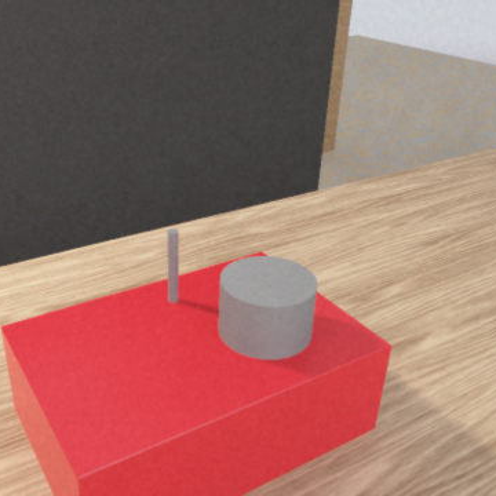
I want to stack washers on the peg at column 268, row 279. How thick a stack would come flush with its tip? Around 2.7 centimeters
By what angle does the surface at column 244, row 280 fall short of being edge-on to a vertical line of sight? Around 90°
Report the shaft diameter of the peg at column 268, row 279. Around 4.2 centimeters
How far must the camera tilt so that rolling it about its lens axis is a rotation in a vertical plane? Around 28°
